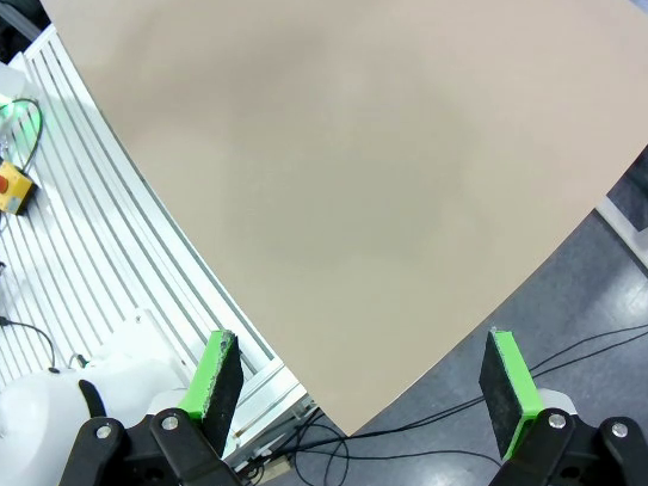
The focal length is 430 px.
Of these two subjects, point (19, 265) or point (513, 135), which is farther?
point (19, 265)

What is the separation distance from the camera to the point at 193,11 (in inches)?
20.25

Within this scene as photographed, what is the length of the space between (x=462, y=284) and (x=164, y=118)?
381 mm

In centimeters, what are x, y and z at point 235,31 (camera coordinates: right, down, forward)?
(-11.1, -26.3, 48.7)

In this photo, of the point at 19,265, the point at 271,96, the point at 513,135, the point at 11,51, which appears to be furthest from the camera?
the point at 11,51

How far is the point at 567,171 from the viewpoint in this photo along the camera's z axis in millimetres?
366

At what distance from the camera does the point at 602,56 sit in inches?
15.06

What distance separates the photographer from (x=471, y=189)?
0.38 metres

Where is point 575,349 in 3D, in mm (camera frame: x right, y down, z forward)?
(745, 309, 1100)

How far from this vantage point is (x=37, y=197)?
0.70 meters

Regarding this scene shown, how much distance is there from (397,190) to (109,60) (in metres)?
0.46

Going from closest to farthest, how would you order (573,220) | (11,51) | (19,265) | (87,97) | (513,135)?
(573,220), (513,135), (19,265), (87,97), (11,51)

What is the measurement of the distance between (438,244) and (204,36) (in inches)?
15.29

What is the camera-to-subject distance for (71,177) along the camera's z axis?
688 millimetres

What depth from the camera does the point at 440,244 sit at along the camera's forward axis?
378mm

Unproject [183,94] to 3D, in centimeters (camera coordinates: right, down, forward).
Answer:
(-17.0, -17.8, 48.0)

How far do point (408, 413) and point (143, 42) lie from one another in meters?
1.14

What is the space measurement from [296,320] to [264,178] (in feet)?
0.48

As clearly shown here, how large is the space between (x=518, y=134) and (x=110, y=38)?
1.880 ft

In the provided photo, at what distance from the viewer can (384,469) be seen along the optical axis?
1158mm

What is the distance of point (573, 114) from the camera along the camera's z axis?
376 mm

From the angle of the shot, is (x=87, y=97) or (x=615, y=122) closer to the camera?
(x=615, y=122)

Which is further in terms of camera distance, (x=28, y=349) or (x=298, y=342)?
(x=28, y=349)
